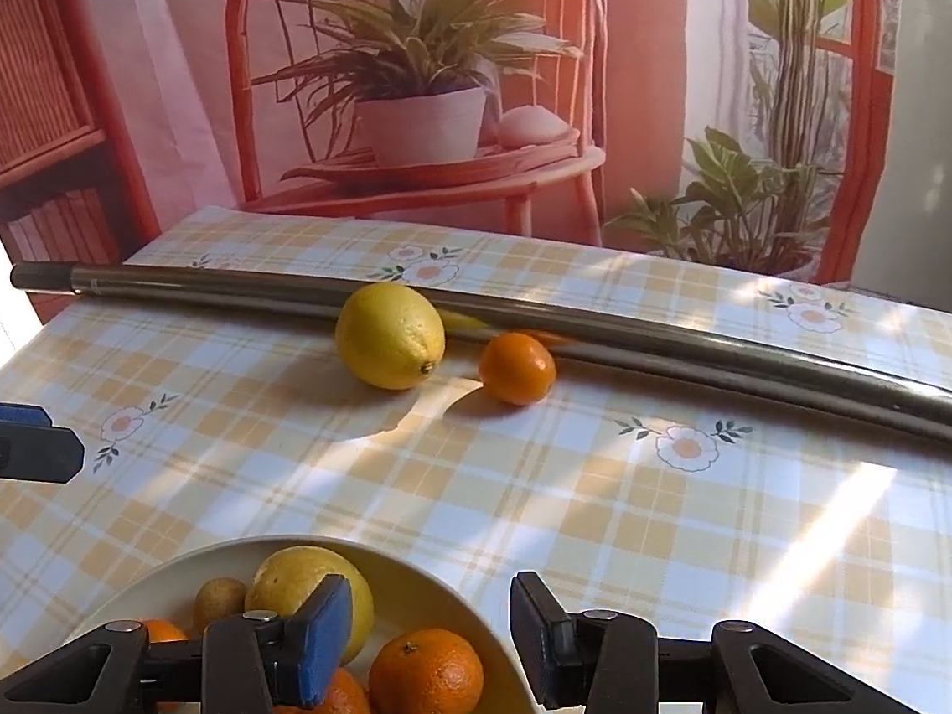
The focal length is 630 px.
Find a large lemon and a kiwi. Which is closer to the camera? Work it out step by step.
Large lemon: pixel (391, 333), depth ≈ 30.8 cm
Kiwi: pixel (219, 597), depth ≈ 22.0 cm
Depths: 22.0 < 30.8
Closer: kiwi
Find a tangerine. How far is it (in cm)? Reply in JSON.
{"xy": [428, 673], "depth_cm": 18.7}
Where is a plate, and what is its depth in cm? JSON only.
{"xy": [410, 597], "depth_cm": 22.5}
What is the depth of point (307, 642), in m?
0.10
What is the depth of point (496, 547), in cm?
26.2
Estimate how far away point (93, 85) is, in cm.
51.0
